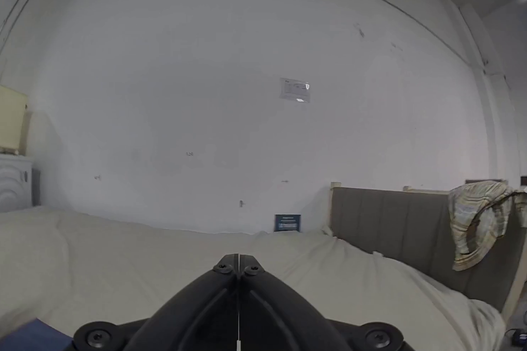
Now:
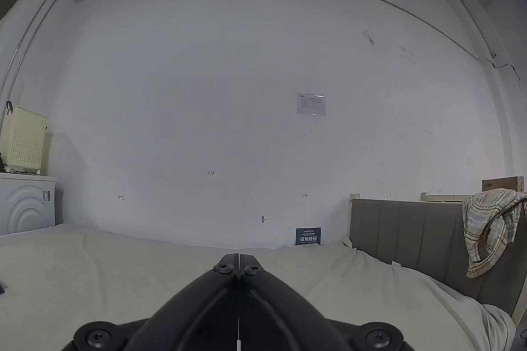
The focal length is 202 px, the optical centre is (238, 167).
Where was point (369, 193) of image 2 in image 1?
[351, 183]
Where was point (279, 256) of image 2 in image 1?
[257, 242]
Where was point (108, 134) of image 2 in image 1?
[88, 112]
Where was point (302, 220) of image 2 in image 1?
[281, 206]
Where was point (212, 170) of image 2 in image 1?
[190, 151]
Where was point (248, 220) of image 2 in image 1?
[226, 204]
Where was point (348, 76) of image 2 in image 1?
[336, 65]
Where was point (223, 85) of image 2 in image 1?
[207, 66]
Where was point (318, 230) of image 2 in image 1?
[297, 217]
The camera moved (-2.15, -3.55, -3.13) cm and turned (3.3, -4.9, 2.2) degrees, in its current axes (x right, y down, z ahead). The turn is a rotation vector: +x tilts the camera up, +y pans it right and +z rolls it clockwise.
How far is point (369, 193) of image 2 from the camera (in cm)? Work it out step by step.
Same point in image 1: (351, 183)
Lens distortion: too large to triangulate
Depth ≈ 127.6 cm
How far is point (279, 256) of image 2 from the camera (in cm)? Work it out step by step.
Same point in image 1: (257, 242)
Lens distortion: too large to triangulate
Depth ≈ 99.2 cm
